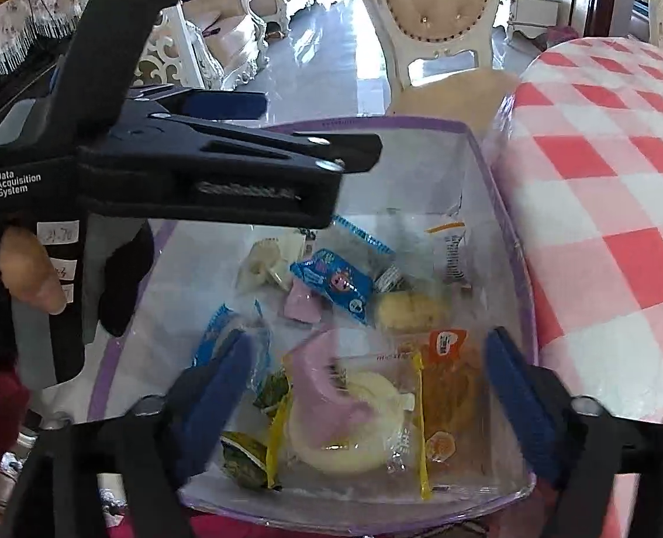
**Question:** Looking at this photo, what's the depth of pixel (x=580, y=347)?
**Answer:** Roughly 14.4 cm.

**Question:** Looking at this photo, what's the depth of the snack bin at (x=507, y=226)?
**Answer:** Roughly 21.1 cm.

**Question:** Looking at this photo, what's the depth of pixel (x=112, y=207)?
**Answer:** Roughly 8.7 cm.

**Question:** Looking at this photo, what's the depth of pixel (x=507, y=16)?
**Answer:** Roughly 214.2 cm.

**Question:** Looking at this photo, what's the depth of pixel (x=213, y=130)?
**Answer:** Roughly 11.5 cm.

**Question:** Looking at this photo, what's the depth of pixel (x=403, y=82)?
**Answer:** Roughly 89.2 cm.

